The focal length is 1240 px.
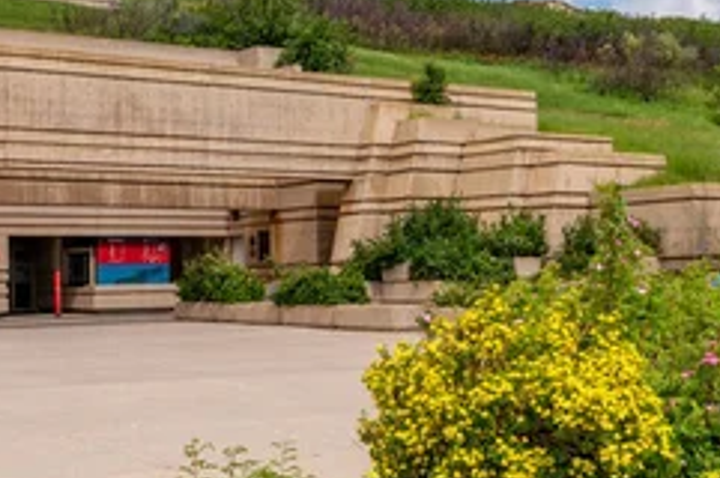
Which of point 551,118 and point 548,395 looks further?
point 551,118

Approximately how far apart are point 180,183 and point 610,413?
19360 millimetres

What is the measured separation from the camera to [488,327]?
5.63 metres

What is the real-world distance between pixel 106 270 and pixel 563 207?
35.1 feet

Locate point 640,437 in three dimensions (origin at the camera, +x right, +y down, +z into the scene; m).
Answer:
(1.17, 0.83, 5.45)

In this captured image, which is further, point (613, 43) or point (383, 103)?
point (613, 43)

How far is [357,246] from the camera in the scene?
2318 centimetres

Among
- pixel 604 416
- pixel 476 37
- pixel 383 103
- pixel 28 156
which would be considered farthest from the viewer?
pixel 476 37

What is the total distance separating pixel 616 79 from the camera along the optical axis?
4210cm

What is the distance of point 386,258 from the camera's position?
874 inches

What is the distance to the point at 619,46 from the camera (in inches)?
2000

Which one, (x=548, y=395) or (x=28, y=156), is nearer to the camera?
(x=548, y=395)

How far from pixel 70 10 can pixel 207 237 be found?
10.1 metres

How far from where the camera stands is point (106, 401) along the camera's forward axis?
1125cm

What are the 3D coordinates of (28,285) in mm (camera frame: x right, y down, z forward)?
(-7685, 1078, 28358)

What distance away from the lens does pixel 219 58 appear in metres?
28.1

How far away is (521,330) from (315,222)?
20.9 meters

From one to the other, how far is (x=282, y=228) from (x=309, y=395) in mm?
15912

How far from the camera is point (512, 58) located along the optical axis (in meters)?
47.1

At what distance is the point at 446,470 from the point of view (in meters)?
5.37

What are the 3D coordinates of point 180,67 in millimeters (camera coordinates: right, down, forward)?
(-3349, -3209, 22899)

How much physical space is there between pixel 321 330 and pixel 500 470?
50.6 feet

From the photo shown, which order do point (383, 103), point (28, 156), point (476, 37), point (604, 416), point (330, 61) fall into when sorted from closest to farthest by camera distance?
point (604, 416) < point (28, 156) < point (383, 103) < point (330, 61) < point (476, 37)
